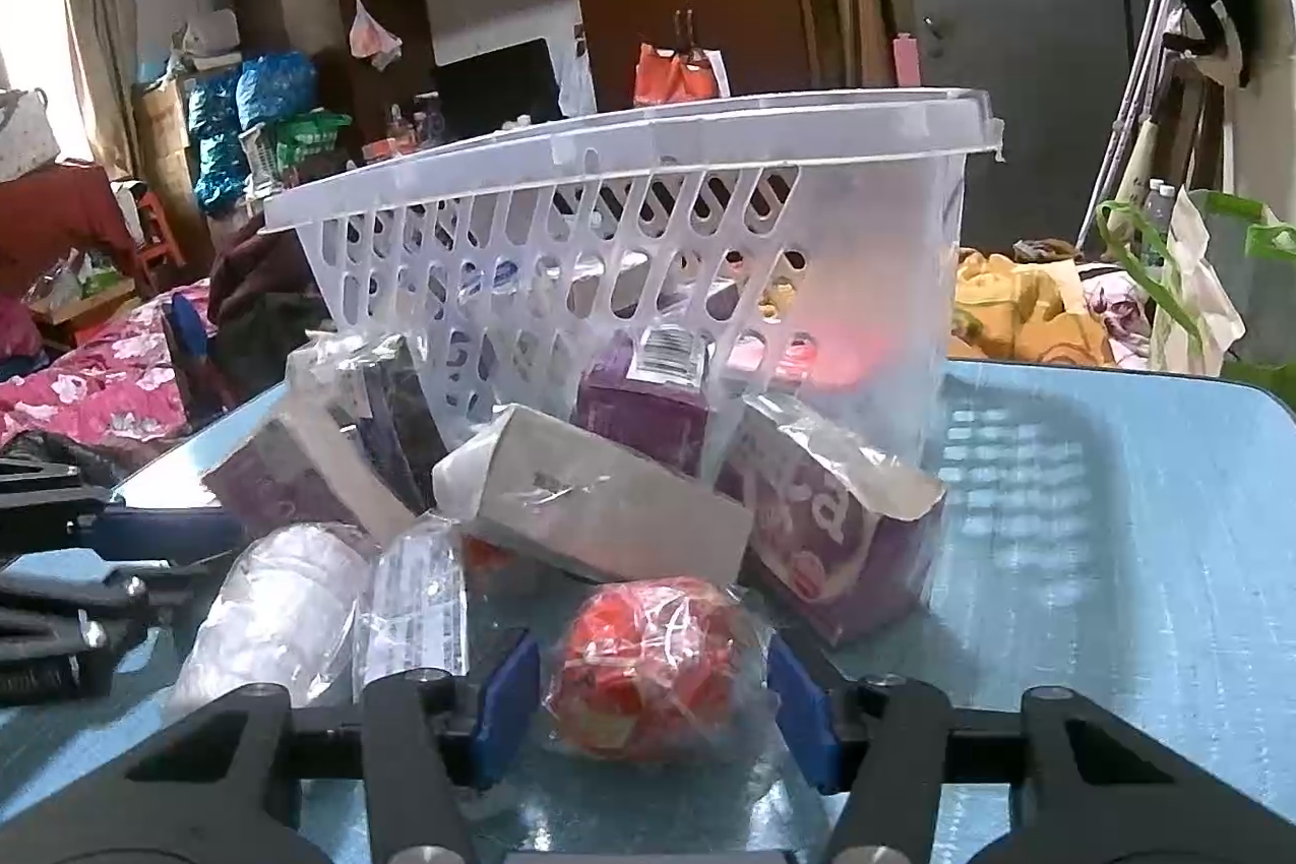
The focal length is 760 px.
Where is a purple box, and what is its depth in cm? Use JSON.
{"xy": [846, 516], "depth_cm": 17.5}
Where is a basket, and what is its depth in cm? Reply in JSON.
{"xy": [790, 228], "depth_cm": 19.4}
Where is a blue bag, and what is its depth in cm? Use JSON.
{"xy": [275, 85], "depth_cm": 264.3}
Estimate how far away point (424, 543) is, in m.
0.17
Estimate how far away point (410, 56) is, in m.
2.99
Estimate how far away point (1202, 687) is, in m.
0.14
